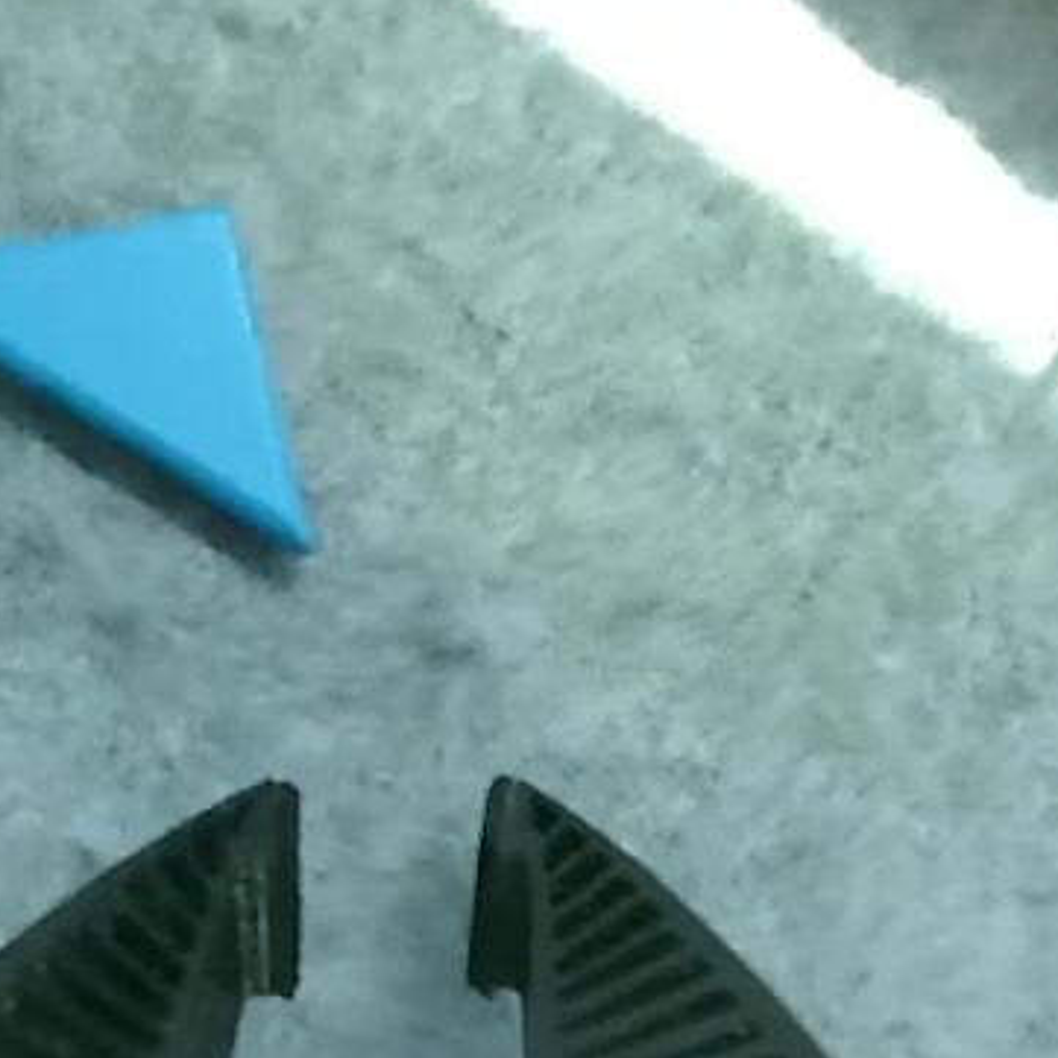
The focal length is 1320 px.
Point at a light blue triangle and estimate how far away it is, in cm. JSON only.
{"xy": [121, 344], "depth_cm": 12.2}
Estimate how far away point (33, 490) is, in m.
0.128
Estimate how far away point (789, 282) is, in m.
0.143
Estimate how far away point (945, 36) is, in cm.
14.9
